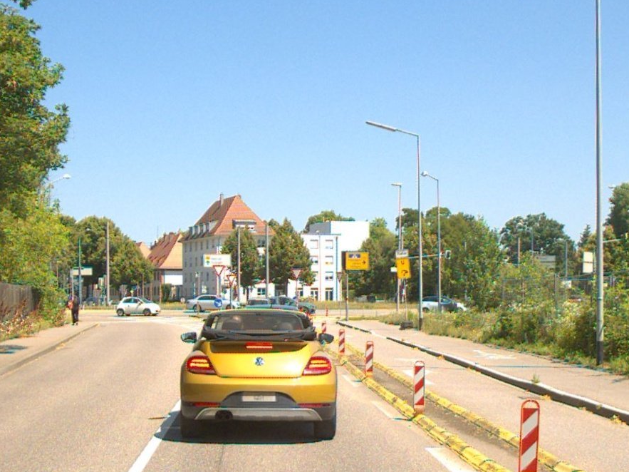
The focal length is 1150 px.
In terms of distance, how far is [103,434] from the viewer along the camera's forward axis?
1383 cm

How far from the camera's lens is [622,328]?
1007 inches

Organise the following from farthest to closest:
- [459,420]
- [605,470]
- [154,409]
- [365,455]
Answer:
[154,409] > [459,420] > [365,455] > [605,470]

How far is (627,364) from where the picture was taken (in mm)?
23407

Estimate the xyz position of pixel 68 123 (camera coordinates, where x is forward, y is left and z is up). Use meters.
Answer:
(23.21, 4.96, 2.15)

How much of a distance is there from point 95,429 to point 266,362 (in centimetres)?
324

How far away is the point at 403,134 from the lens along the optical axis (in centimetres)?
5184

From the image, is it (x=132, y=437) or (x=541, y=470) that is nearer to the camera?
(x=541, y=470)

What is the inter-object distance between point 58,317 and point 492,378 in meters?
38.7

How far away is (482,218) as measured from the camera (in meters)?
75.6

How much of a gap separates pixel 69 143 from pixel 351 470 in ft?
45.1

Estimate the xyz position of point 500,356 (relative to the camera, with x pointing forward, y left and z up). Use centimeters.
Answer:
(2970, -479, -297)

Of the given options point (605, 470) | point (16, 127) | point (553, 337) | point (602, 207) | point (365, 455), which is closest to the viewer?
point (605, 470)

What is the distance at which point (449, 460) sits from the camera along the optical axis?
1171 cm

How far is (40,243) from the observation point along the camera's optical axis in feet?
103

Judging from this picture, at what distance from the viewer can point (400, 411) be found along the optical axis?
1682 cm

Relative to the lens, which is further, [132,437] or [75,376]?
[75,376]

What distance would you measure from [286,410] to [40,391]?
10004mm

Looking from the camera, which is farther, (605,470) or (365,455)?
(365,455)

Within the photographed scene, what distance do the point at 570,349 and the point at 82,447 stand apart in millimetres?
17961

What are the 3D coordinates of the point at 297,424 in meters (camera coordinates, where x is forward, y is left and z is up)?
(12.09, 0.18, -1.90)

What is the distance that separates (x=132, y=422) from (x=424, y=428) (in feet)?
12.7

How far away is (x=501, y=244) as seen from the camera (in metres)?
74.9
